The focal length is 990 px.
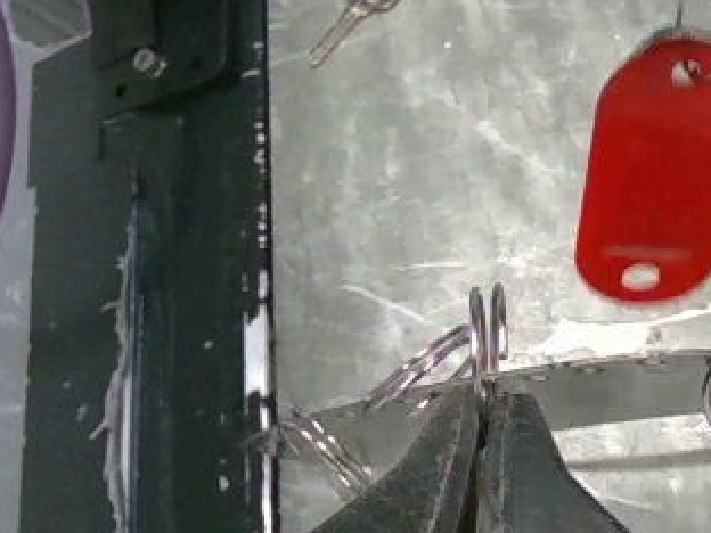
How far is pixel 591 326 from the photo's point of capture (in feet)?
1.014

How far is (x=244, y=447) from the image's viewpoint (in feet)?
1.207

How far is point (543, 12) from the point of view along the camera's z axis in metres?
0.355

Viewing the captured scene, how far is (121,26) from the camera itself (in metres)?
0.458

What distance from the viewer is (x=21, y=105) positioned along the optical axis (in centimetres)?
49.0

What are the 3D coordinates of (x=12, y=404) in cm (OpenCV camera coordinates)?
(-13.7, 5.7, 43.5)

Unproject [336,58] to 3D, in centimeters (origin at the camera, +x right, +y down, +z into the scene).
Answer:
(-0.6, -8.3, 40.2)

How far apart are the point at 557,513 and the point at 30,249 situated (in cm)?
39.8

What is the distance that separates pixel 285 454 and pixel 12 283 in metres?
0.168

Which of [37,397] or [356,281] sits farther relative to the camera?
[37,397]

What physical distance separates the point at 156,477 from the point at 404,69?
0.588 ft

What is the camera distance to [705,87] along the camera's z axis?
0.403 feet

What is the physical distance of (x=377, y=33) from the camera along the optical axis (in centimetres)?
39.4

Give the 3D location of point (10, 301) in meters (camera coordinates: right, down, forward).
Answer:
(-0.144, 0.016, 0.455)

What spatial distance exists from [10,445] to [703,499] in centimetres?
28.3

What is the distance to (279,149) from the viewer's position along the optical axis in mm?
404

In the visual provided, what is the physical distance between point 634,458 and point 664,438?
11mm

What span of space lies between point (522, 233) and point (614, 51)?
71 millimetres

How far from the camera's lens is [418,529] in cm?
9.0
